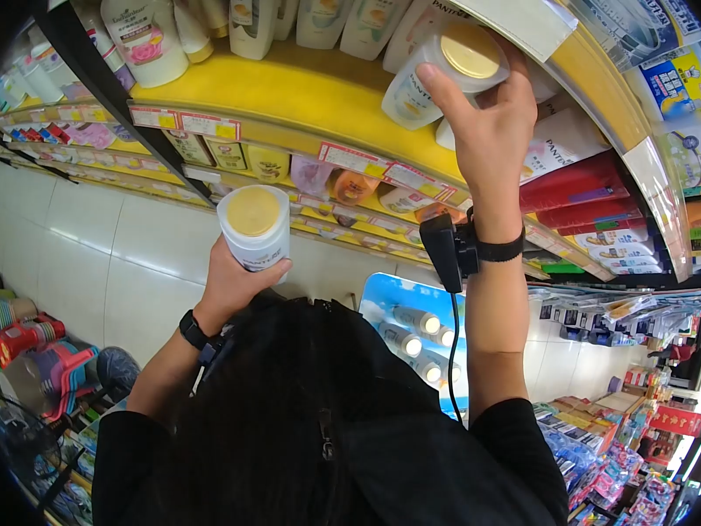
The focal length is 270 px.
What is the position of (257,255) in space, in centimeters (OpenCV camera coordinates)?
(-8.6, -0.6, 23.7)

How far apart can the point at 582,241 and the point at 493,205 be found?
1.451 ft

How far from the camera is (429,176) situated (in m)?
0.339

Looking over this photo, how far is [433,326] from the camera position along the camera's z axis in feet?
2.250

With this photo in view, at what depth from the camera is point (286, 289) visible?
1307mm

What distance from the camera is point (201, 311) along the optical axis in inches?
10.96

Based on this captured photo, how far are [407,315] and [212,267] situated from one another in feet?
1.987

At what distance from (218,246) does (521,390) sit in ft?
1.209

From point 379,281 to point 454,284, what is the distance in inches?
24.80

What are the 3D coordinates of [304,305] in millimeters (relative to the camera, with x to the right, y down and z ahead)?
(-61, 56, 350)

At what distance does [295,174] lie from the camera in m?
0.478

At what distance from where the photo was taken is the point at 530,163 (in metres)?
0.247

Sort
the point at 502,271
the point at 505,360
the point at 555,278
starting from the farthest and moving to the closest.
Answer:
1. the point at 555,278
2. the point at 505,360
3. the point at 502,271

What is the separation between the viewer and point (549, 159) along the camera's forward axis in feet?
0.741

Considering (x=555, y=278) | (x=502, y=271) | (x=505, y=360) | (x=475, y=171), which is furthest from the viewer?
(x=555, y=278)

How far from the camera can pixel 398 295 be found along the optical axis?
0.884m

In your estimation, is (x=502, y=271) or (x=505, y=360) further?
(x=505, y=360)

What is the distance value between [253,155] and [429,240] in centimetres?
34.2

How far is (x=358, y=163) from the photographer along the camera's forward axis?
0.336 meters

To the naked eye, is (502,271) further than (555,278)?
No

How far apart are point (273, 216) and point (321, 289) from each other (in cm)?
110.1

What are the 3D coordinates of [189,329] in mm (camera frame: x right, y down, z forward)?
(-189, 79, 268)
